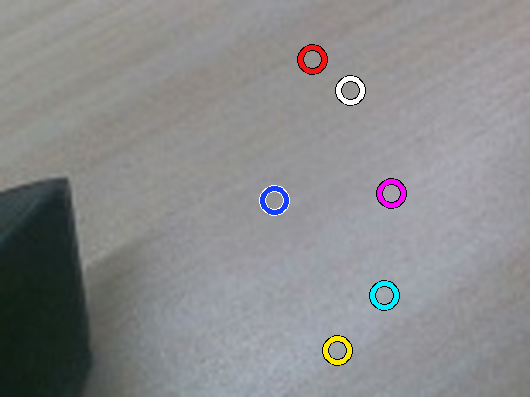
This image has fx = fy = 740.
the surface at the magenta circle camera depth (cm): 11.2
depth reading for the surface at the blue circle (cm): 11.4
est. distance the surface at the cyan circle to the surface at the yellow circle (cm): 1.0
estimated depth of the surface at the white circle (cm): 12.0
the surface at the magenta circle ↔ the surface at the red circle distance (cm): 2.7
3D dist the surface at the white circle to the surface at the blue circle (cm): 2.2
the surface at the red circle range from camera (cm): 12.2
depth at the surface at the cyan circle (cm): 10.6
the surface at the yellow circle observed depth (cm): 10.4
